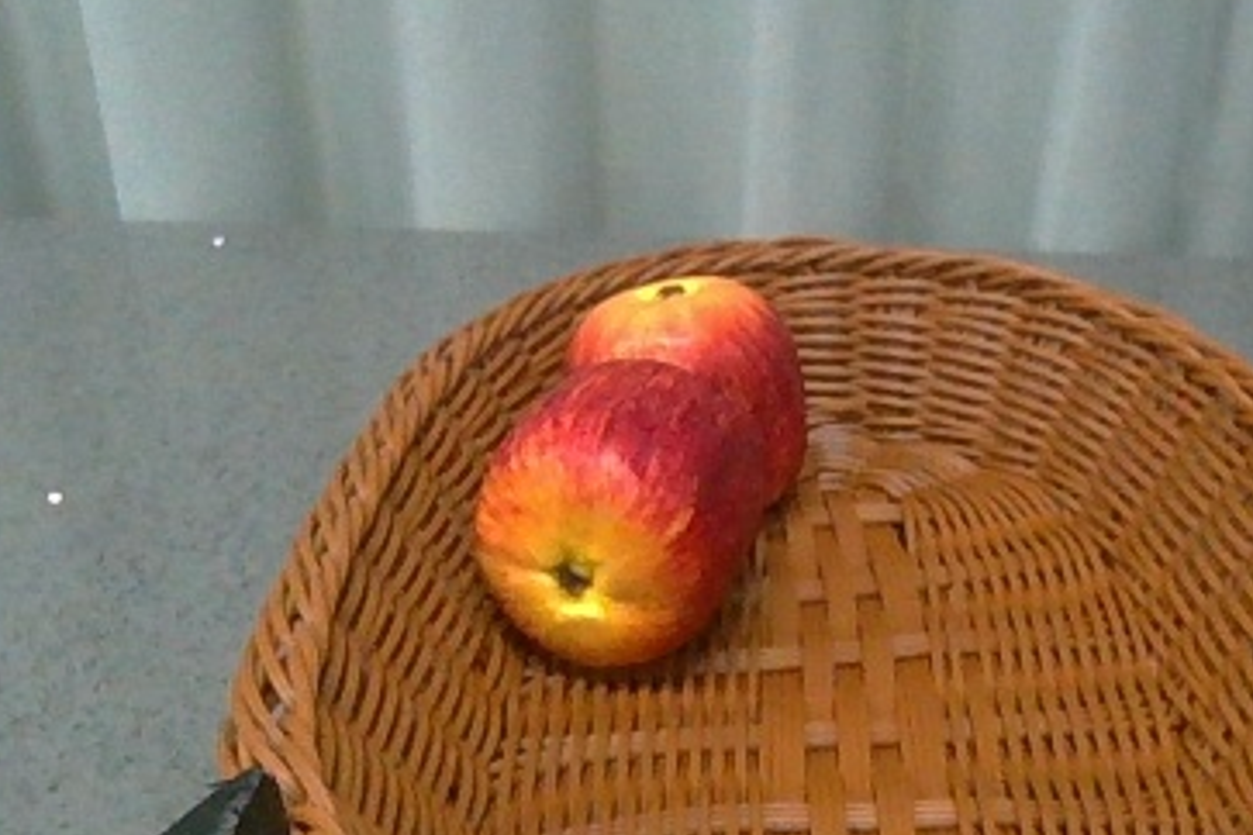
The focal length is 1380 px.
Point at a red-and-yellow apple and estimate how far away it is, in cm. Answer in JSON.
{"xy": [709, 326], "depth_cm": 36.6}
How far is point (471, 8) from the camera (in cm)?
62.7
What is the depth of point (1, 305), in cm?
58.0
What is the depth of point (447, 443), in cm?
36.3
